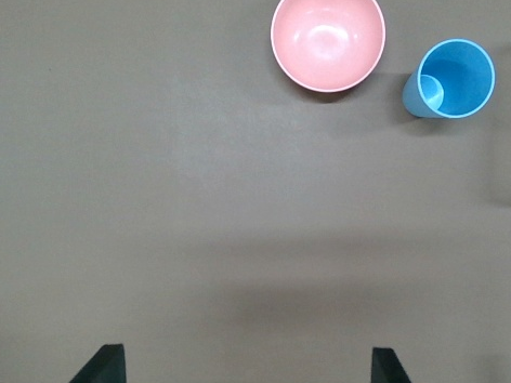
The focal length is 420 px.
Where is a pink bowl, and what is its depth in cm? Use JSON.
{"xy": [327, 32], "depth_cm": 52.8}
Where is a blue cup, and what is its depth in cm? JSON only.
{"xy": [453, 80], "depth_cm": 51.0}
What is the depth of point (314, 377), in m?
0.579
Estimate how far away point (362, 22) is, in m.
0.508
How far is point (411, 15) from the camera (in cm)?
54.1
